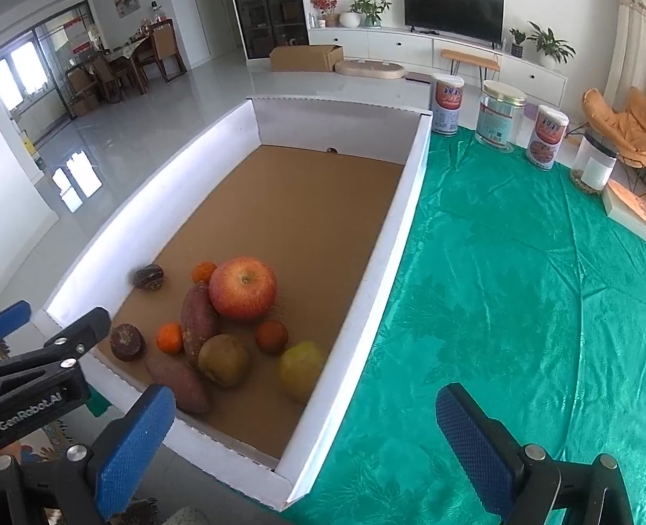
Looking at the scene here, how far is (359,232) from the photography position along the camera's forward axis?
37.7 centimetres

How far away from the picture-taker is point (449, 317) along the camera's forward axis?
30.1 cm

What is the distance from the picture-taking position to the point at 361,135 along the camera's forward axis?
45.8cm

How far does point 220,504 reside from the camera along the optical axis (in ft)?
1.97

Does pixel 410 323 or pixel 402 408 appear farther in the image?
pixel 410 323

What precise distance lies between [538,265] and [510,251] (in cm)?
4.4

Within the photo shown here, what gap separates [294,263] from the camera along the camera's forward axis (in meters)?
0.35

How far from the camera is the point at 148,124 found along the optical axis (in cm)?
222.1

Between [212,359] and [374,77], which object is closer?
[212,359]

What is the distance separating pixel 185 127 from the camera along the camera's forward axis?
200.9cm

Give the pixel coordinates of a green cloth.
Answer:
(550, 303)

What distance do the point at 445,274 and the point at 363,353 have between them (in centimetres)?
15.8

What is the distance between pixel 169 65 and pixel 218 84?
1.58 meters

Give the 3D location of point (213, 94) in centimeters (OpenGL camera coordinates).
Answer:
(-97.7, 159.2, -242.8)

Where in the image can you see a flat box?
[636, 215]

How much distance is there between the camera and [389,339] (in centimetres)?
29.1

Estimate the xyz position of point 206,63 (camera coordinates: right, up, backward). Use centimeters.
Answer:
(-158.6, 292.5, -352.7)

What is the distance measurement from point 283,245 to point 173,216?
167mm

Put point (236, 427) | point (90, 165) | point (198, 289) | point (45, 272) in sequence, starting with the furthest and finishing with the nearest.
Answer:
point (90, 165), point (45, 272), point (198, 289), point (236, 427)
